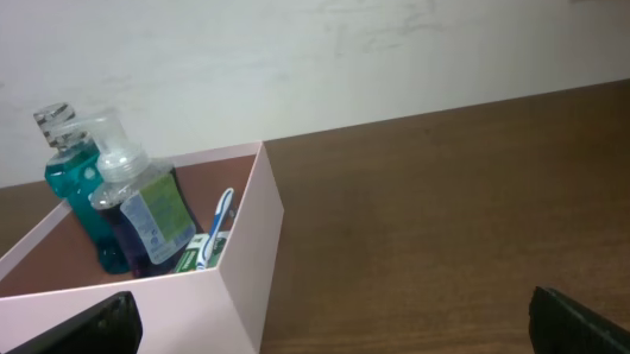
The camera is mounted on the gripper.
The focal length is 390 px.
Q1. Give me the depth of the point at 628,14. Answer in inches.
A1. 21.0

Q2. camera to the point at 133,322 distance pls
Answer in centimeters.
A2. 9.7

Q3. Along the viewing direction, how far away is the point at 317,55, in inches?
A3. 23.0

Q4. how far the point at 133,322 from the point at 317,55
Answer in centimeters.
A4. 53.7

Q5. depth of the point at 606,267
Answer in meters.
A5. 0.288

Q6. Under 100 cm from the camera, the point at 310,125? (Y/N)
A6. Y

